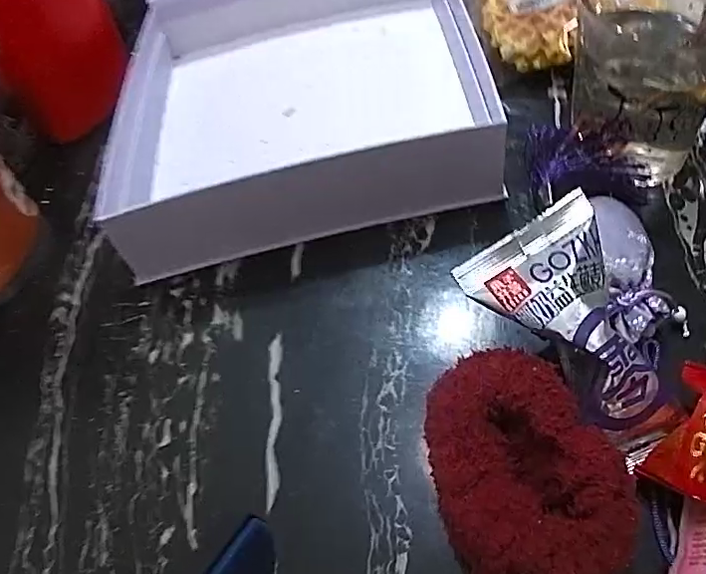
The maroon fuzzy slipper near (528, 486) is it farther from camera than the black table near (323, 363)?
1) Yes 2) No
2
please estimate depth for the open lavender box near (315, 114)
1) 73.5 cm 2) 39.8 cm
2
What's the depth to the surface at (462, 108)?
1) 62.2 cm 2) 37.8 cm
2
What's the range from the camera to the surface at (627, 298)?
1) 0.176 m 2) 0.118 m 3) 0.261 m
3
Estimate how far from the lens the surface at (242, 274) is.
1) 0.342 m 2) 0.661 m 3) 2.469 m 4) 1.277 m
1
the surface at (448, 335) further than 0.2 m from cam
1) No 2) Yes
2
